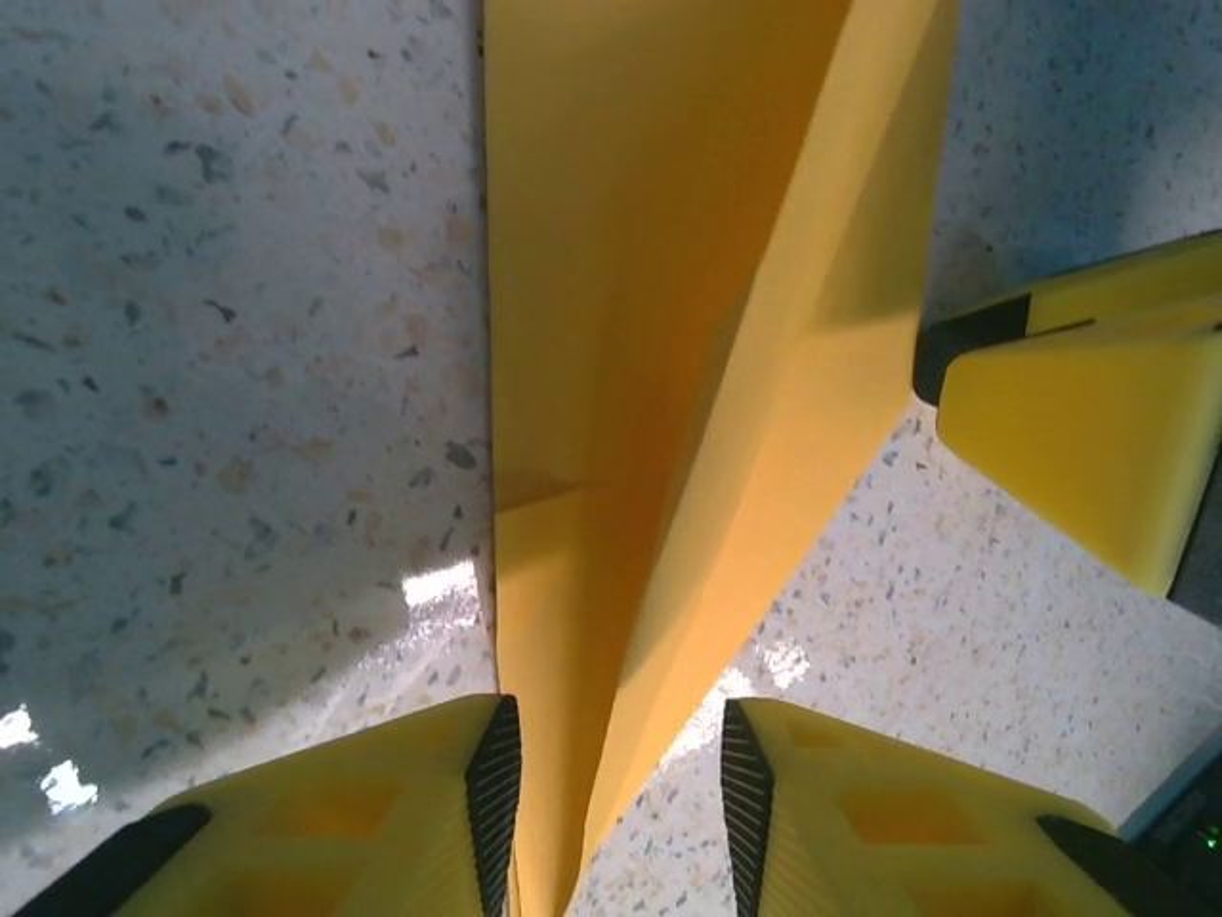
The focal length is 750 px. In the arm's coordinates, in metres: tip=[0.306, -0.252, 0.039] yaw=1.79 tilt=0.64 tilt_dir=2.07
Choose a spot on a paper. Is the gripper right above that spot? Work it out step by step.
Paper: at (715, 167)
Where the gripper would land: (518, 635)
Error right in the picture ~ 0.036 m
Error up in the picture ~ 0.069 m
Picture right, in the arm's axes = (cos(yaw), sin(yaw)) = (cos(1.79), sin(1.79)) = (-0.217, 0.976)
Picture up, in the arm's axes = (-sin(yaw), cos(yaw)) = (-0.976, -0.217)
Move = error right * picture right + error up * picture up = 0.036 * (-0.217, 0.976) + 0.069 * (-0.976, -0.217) = (-0.075, 0.020) m
Target = tip + move = (0.306, -0.252) + (-0.075, 0.020) = (0.231, -0.232) m
Distance to move = sqrt((-0.075)**2 + 0.020**2) = 0.078 m
Lined up (within 0.02 m)? 0.078 >= 0.02, so no
